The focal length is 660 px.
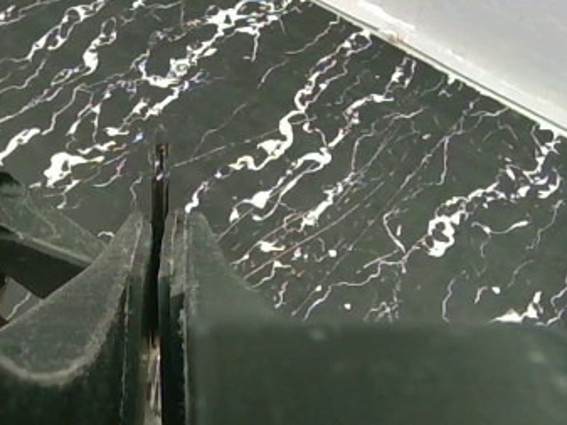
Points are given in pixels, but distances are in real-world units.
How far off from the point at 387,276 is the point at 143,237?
1.534ft

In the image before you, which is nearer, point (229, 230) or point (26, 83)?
point (229, 230)

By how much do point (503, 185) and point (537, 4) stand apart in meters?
0.174

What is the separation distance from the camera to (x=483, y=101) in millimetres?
692

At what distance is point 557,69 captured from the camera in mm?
667

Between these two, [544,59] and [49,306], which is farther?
[544,59]

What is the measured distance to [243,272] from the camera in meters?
0.562

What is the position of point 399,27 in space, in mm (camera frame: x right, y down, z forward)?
(127, -204, 733)

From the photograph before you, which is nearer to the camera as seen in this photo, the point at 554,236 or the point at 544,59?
the point at 554,236

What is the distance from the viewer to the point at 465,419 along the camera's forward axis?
3.4 cm

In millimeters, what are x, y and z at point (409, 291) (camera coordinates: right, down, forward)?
(102, 64, 570)

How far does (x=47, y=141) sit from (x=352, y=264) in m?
0.304

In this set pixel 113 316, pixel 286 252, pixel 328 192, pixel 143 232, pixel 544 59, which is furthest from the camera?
pixel 544 59

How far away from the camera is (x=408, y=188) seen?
625mm

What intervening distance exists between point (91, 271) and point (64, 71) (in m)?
0.611

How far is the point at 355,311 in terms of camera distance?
0.555m

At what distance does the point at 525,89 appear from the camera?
695 millimetres

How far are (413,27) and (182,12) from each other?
255 mm

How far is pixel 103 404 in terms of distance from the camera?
0.198 ft

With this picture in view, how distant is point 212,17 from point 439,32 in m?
0.246

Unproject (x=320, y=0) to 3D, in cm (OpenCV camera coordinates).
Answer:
(4.2, -24.3, 75.4)

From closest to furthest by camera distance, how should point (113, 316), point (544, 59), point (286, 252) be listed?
point (113, 316) < point (286, 252) < point (544, 59)

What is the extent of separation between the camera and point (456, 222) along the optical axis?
61.1 cm
